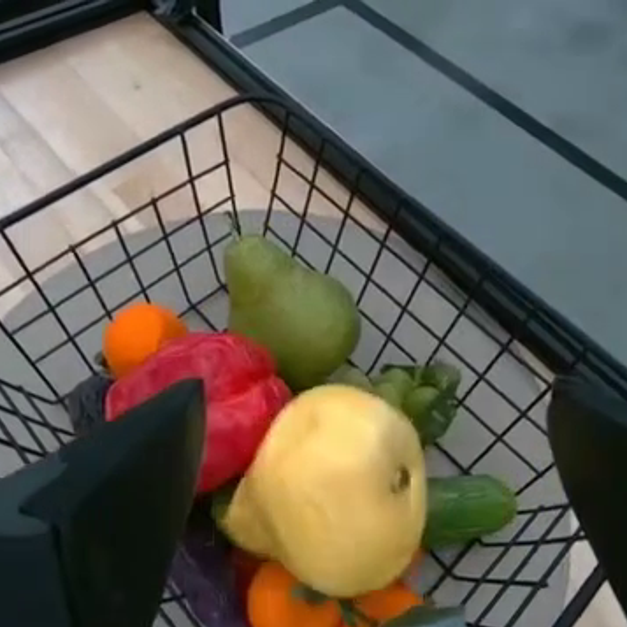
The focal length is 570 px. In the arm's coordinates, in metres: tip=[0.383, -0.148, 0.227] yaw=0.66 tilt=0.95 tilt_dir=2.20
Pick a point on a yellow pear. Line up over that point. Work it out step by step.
Yellow pear: at (324, 511)
Where the gripper would land: (340, 552)
Error right in the image ≈ -0.007 m
Error up in the image ≈ 0.013 m
Image right, in the arm's axes = (cos(yaw), sin(yaw)) = (cos(0.66), sin(0.66)) = (0.790, 0.613)
Image up, in the arm's axes = (-sin(yaw), cos(yaw)) = (-0.613, 0.790)
Move = error right × image right + error up × image up = -0.007 × (0.790, 0.613) + 0.013 × (-0.613, 0.790) = (-0.013, 0.006) m
New position = tip + move = (0.383, -0.148) + (-0.013, 0.006) = (0.370, -0.142) m
Distance to move = √((-0.013)² + 0.006²) = 0.014 m
Lined up before moving (within 0.02 m)? 0.014 < 0.02, so yes
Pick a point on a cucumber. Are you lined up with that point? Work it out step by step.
Cucumber: at (473, 501)
Where the gripper would land: (340, 552)
Error right in the image ≈ 0.072 m
Error up in the image ≈ 0.038 m
Image right, in the arm's axes = (cos(yaw), sin(yaw)) = (cos(0.66), sin(0.66)) = (0.790, 0.613)
Image up, in the arm's axes = (-sin(yaw), cos(yaw)) = (-0.613, 0.790)
Move = error right × image right + error up × image up = 0.072 × (0.790, 0.613) + 0.038 × (-0.613, 0.790) = (0.034, 0.074) m
New position = tip + move = (0.383, -0.148) + (0.034, 0.074) = (0.417, -0.074) m
Distance to move = √(0.034² + 0.074²) = 0.081 m
Lined up (within 0.02 m)? 0.081 ≥ 0.02, so no
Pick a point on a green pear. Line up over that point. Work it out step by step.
Green pear: at (294, 309)
Where the gripper would land: (340, 552)
Error right in the image ≈ -0.021 m
Error up in the image ≈ 0.124 m
Image right, in the arm's axes = (cos(yaw), sin(yaw)) = (cos(0.66), sin(0.66)) = (0.790, 0.613)
Image up, in the arm's axes = (-sin(yaw), cos(yaw)) = (-0.613, 0.790)
Move = error right × image right + error up × image up = -0.021 × (0.790, 0.613) + 0.124 × (-0.613, 0.790) = (-0.093, 0.085) m
New position = tip + move = (0.383, -0.148) + (-0.093, 0.085) = (0.290, -0.063) m
Distance to move = √((-0.093)² + 0.085²) = 0.126 m
Lined up before moving (within 0.02 m)? 0.126 ≥ 0.02, so no
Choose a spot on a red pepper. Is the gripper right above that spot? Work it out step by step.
Red pepper: at (223, 359)
Where the gripper would land: (340, 552)
Error right in the image ≈ -0.050 m
Error up in the image ≈ 0.077 m
Image right, in the arm's axes = (cos(yaw), sin(yaw)) = (cos(0.66), sin(0.66)) = (0.790, 0.613)
Image up, in the arm's axes = (-sin(yaw), cos(yaw)) = (-0.613, 0.790)
Move = error right × image right + error up × image up = -0.050 × (0.790, 0.613) + 0.077 × (-0.613, 0.790) = (-0.087, 0.030) m
New position = tip + move = (0.383, -0.148) + (-0.087, 0.030) = (0.296, -0.118) m
Distance to move = √((-0.087)² + 0.030²) = 0.092 m
Lined up (within 0.02 m)? 0.092 ≥ 0.02, so no
